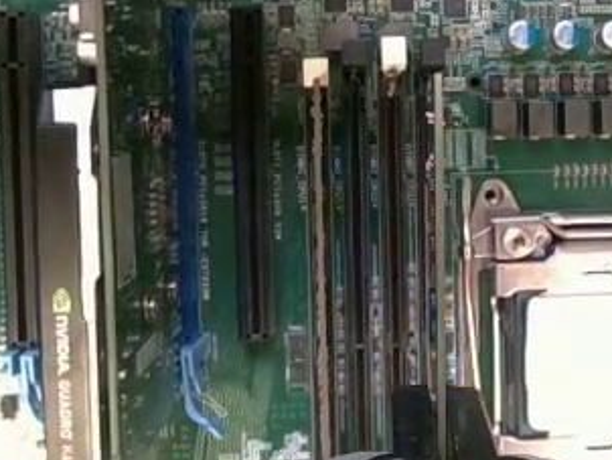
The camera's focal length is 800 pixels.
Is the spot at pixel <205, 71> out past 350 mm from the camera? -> Nope.
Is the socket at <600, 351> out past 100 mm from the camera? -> Yep.
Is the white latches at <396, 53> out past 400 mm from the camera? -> Nope.
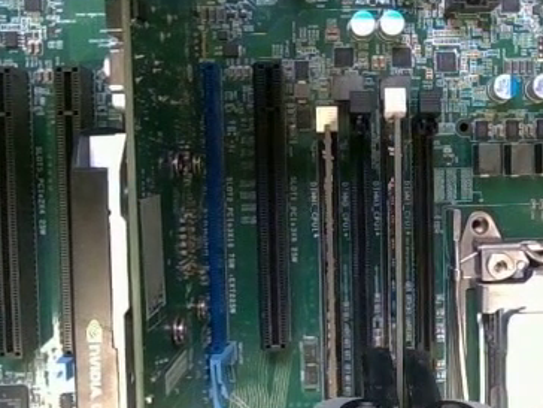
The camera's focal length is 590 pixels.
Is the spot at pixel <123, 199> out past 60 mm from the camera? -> Yep.
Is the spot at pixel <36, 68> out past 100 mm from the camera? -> Yep.
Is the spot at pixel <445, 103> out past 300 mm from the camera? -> Nope.
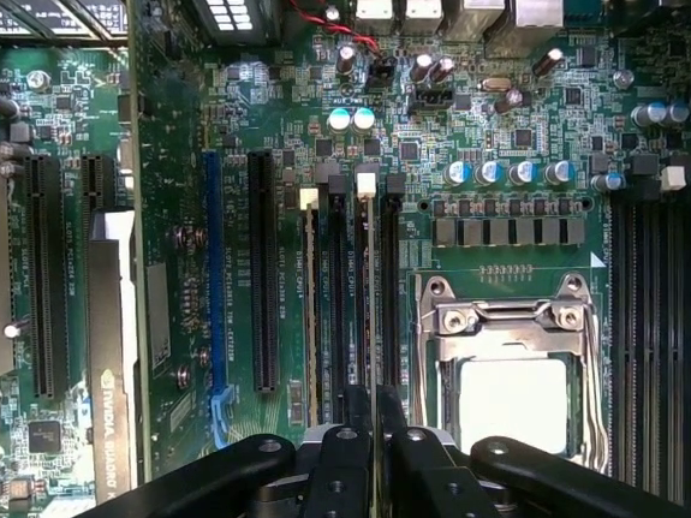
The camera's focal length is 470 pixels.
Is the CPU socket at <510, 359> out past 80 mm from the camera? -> Yep.
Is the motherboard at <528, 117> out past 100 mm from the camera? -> Yep.
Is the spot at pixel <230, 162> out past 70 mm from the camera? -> Yep.
